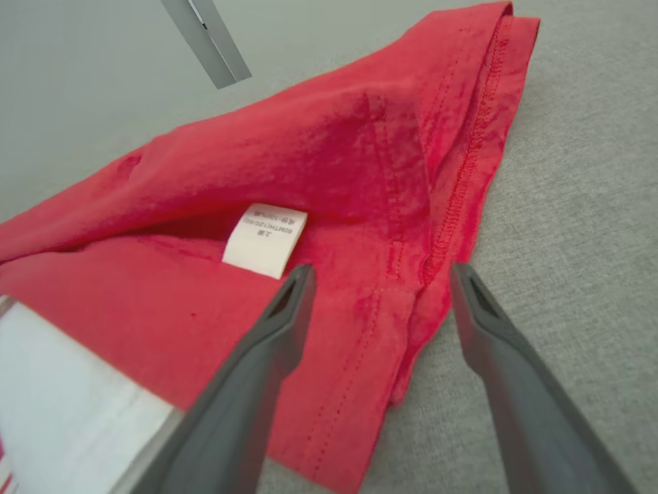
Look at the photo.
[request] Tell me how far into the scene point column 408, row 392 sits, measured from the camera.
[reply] ~4.4 inches
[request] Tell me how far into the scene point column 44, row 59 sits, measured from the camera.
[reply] ~24.9 inches
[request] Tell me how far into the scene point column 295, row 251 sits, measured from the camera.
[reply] ~5.9 inches
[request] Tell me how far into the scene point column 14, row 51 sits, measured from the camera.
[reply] ~24.4 inches
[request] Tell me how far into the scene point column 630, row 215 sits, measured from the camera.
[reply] ~4.5 inches
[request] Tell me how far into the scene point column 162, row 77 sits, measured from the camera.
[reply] ~26.2 inches
